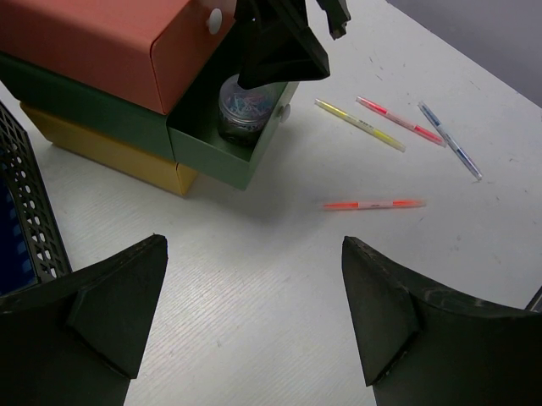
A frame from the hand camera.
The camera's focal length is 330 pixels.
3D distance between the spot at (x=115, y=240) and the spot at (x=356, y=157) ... 34 cm
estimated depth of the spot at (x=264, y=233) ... 41 cm
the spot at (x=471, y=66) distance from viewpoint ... 60 cm
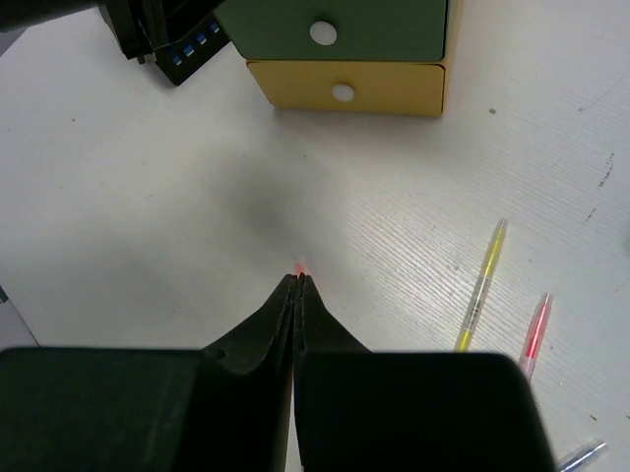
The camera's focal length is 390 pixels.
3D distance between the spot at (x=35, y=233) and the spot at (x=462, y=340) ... 51 cm
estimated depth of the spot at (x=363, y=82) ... 35 cm
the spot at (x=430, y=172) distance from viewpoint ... 36 cm
